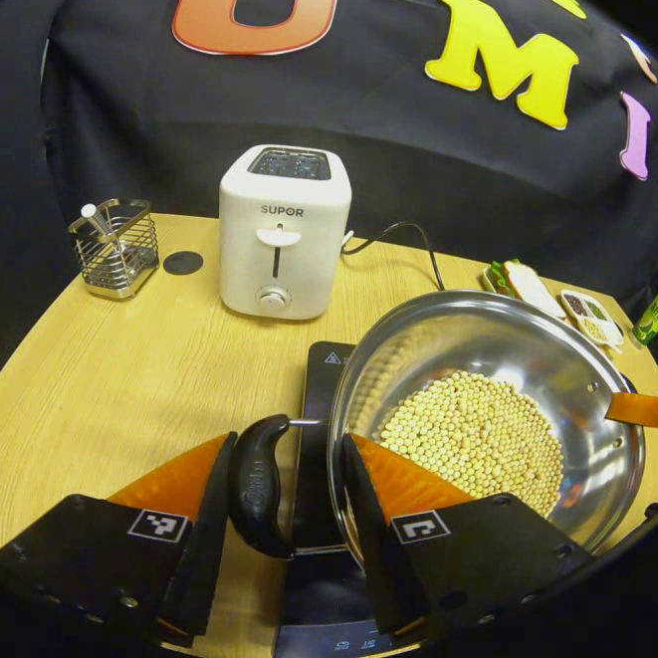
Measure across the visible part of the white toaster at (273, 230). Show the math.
Actual size: about 10.7 cm
Edge pixels: (220, 225), (343, 238)
Size in the image = sqrt((343 - 220)^2 + (238 - 225)^2) = 124 px
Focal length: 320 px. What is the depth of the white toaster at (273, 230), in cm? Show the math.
Distance from the camera = focal length * actual size / size in the image = 320 * 10.7 / 124 = 27.6 cm
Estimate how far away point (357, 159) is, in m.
0.48
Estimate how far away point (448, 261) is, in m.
0.50
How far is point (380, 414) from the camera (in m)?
0.19
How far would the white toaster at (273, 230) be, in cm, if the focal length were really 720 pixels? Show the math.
Distance from the camera = focal length * actual size / size in the image = 720 * 10.7 / 124 = 62.1 cm
